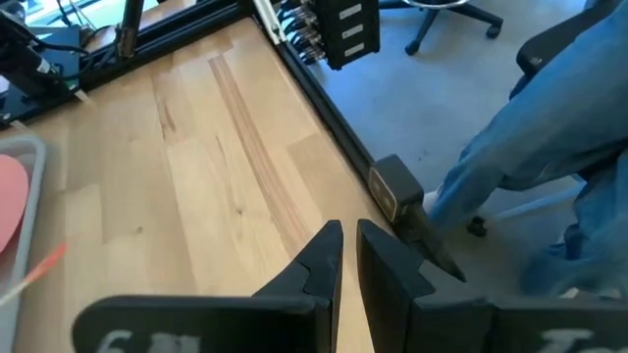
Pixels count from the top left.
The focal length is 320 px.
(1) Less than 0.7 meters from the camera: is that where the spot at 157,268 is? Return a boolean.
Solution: true
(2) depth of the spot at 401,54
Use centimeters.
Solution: about 181.8 centimeters
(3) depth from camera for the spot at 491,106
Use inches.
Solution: about 59.3 inches
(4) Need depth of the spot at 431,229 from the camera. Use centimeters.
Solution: about 26.6 centimeters
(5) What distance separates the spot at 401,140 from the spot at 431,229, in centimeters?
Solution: about 128.1 centimeters
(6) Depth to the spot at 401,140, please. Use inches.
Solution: about 58.7 inches
